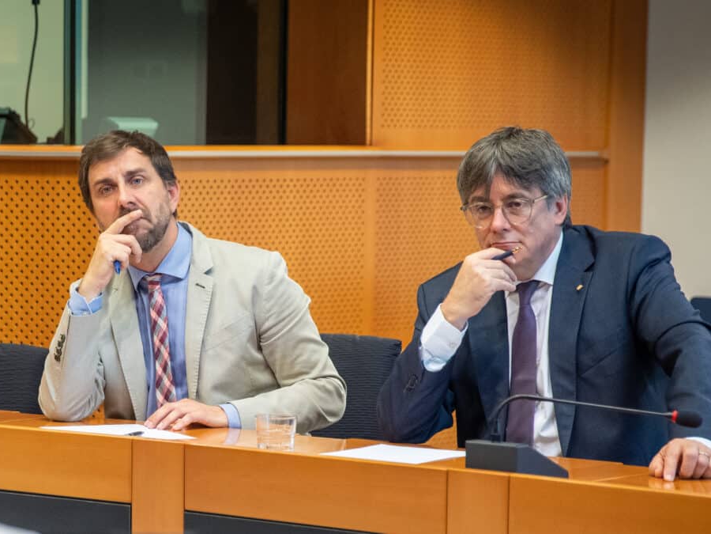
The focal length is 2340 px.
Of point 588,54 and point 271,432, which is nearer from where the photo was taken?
point 271,432

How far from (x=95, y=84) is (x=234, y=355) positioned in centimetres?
398

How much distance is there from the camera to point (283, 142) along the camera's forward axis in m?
11.3

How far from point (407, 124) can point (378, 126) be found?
0.82 feet

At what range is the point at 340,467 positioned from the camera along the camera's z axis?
420cm

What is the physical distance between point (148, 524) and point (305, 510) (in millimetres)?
395

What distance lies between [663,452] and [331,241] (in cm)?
564

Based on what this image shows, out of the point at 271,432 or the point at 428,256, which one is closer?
the point at 271,432

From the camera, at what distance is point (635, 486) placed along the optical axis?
384 centimetres

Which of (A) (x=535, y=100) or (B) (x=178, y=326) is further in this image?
(A) (x=535, y=100)

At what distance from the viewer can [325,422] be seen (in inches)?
235

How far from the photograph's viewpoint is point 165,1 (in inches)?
427

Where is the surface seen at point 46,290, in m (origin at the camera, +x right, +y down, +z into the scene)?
(-1.13, 0.09, 8.53)

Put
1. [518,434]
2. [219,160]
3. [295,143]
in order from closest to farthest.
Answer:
1. [518,434]
2. [219,160]
3. [295,143]

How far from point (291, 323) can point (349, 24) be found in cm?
444

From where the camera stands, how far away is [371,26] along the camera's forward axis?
10.2 metres

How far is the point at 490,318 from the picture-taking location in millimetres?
5604

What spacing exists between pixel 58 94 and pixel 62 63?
0.13 metres

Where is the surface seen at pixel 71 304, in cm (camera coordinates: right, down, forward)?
(-69, 9, 569)

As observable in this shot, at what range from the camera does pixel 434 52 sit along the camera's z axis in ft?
34.9

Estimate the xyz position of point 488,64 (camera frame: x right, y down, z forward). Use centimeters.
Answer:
(64, -97, 1118)

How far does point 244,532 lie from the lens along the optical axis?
4327 mm

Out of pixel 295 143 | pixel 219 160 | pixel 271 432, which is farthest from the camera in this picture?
pixel 295 143
